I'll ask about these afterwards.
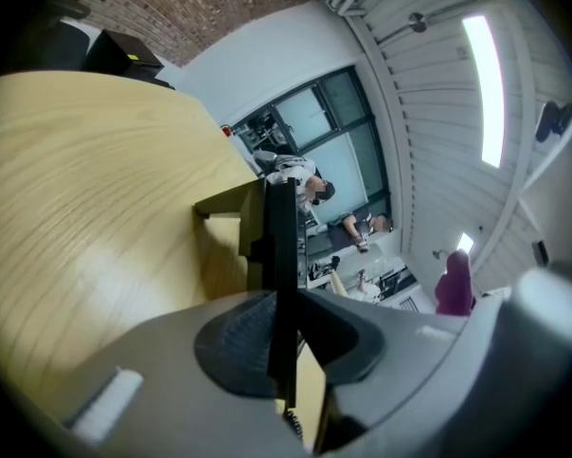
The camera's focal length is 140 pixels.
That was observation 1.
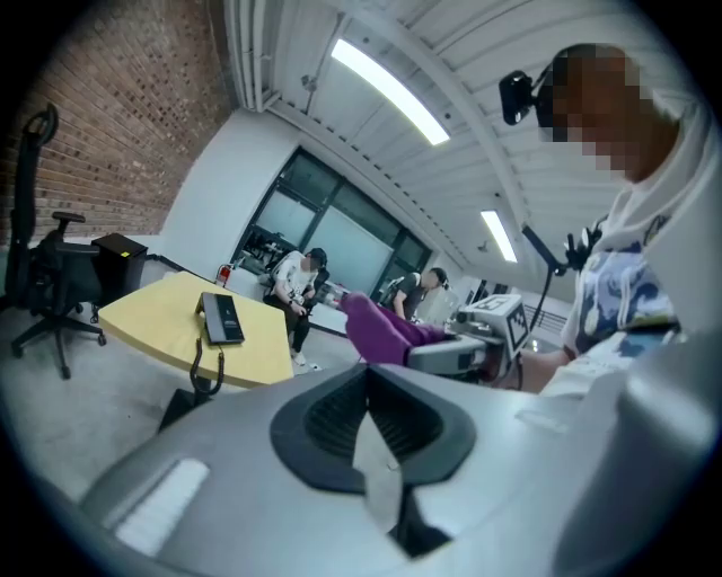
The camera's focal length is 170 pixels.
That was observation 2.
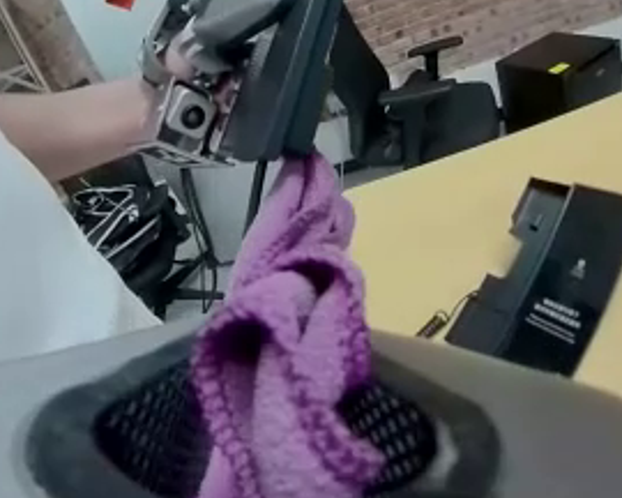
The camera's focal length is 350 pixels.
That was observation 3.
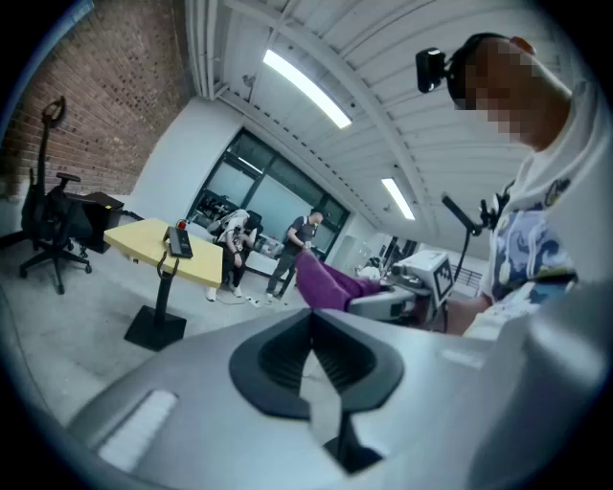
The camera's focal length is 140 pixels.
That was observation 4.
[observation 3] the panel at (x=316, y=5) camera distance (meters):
0.13
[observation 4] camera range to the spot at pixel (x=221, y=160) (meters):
2.29
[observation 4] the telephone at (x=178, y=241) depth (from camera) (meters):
0.57
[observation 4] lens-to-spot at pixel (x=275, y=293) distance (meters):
2.34
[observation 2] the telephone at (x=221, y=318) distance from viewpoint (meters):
0.43
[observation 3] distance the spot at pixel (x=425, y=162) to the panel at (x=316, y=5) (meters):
1.07
